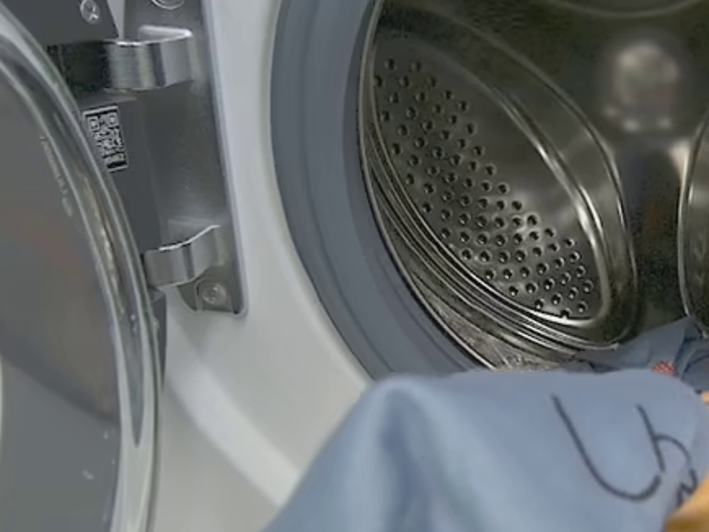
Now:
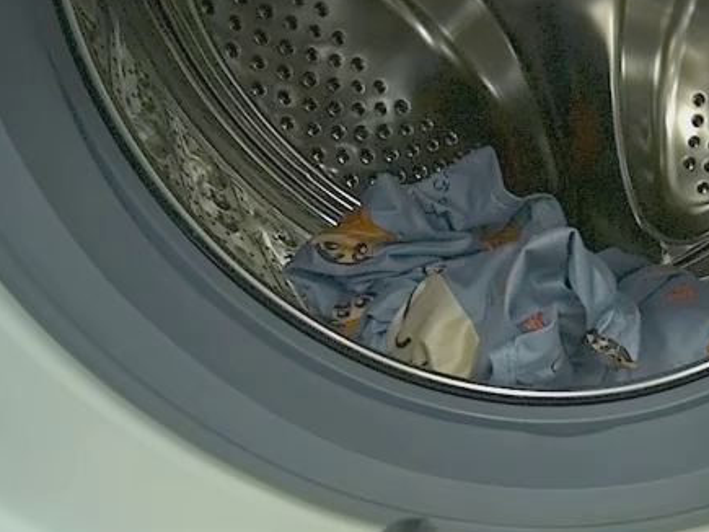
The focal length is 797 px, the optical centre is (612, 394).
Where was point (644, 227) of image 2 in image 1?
[691, 317]
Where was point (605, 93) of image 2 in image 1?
[673, 212]
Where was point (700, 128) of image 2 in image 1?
out of view
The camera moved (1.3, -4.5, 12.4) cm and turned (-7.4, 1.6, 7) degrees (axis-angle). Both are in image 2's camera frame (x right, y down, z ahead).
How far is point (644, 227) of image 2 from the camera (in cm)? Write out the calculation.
Match in image 1: (691, 317)
Lens distortion: small
Corrected for the turn = (691, 317) rotated by (7.4, -1.6, -7) degrees = (654, 204)
Disparity in y = 204 - 227 = -23 px
Pixels from centre = 204 - 394 = -190 px
Depth = (focal length * move down - pixels from centre * move ahead) / disparity = (797 * (-4.5) - (-190) * 12.4) / (-23) = (-3586.5 - (-2356)) / (-23) = -1230.5 / (-23) = 53.5 cm
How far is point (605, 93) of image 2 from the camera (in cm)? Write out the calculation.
Match in image 1: (673, 212)
Lens distortion: small
Corrected for the turn = (673, 212) rotated by (7.4, -1.6, -7) degrees = (623, 95)
Disparity in x = 623 - 605 = 18 px
Pixels from centre = 623 - 612 = 11 px
Depth = (focal length * move right - pixels from centre * move ahead) / disparity = (797 * 1.3 - 11 * 12.4) / 18 = (1036.1 - 136.4) / 18 = 899.7 / 18 = 50.0 cm
